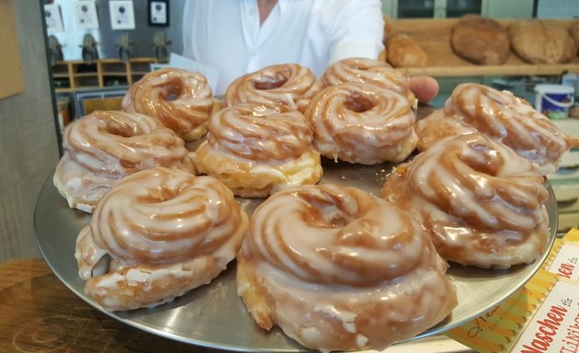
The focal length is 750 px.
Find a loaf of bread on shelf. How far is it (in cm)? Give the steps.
Pixel: (480, 40)
Edges: (452, 28), (509, 52)
Size in the image = √((509 - 452)² + (52 - 28)²) = 62 px
True size ≈ 25.0 cm
Distance = focal length · true size / size in the image = 750 · 25.0 / 62 = 302.4 cm
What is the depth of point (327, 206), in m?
1.691
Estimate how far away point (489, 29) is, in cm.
304.6
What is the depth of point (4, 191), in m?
2.246
